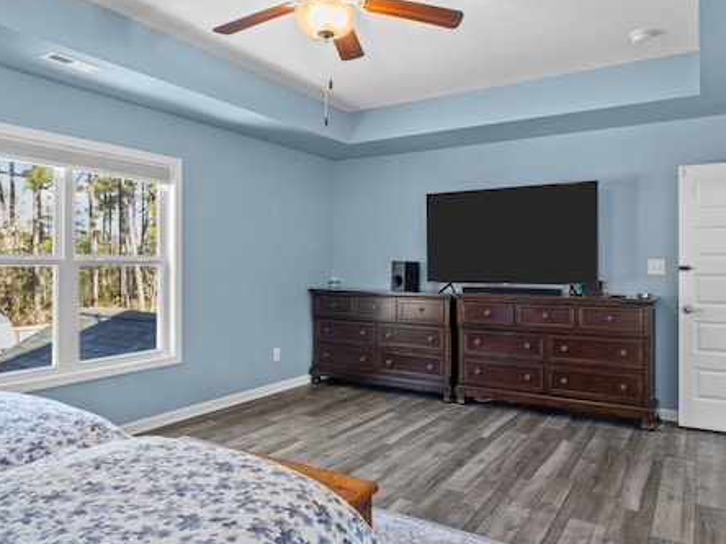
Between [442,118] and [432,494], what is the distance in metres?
2.94

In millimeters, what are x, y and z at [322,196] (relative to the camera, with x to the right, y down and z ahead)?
(-409, -784, 5681)

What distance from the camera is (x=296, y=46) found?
354cm

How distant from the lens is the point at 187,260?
14.0ft

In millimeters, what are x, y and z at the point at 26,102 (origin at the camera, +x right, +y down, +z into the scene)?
(-1983, -1009, 3297)

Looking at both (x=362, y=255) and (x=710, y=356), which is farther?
(x=362, y=255)

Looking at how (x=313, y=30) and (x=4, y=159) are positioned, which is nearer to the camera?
(x=313, y=30)

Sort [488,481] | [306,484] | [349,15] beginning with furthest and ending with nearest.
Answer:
[488,481], [349,15], [306,484]

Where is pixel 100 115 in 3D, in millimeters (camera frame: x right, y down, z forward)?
(-1737, -1045, 3681)

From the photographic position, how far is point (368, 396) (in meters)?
4.91

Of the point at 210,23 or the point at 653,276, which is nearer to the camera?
the point at 210,23

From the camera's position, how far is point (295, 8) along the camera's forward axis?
2404 mm

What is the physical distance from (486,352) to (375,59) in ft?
7.98

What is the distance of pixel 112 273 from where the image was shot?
393 cm

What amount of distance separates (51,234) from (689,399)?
4470 mm

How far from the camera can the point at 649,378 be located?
3.83 meters

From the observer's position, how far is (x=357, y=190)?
18.6 feet

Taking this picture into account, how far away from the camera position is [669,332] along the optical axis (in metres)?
4.11

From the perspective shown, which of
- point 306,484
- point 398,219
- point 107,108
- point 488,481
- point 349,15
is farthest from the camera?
point 398,219

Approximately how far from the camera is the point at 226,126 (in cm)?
443

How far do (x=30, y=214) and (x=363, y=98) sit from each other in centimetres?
261

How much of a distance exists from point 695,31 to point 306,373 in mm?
4202

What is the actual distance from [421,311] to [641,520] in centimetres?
254
